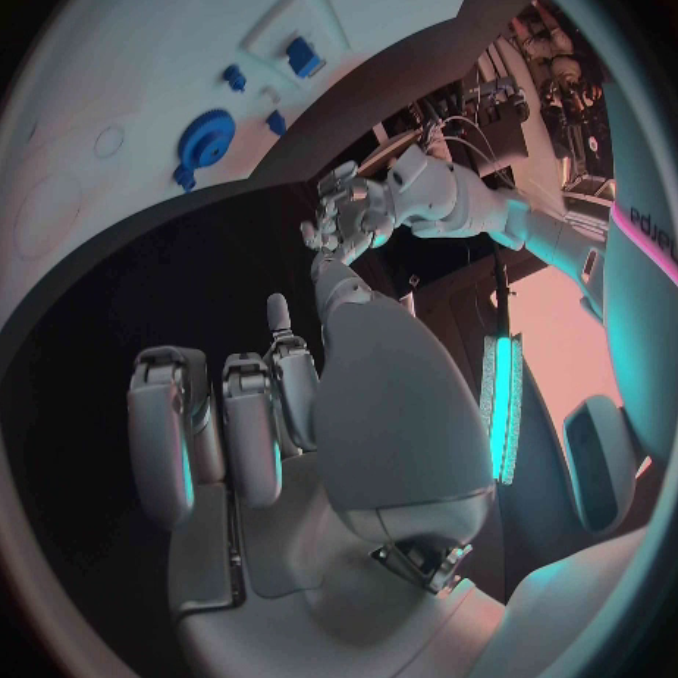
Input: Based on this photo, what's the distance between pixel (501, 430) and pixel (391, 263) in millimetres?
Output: 3353 mm
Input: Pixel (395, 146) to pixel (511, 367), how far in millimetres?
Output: 1482 mm
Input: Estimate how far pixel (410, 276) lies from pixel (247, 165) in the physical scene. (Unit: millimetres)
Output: 3704 mm
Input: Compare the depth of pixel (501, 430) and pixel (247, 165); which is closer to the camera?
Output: pixel (247, 165)
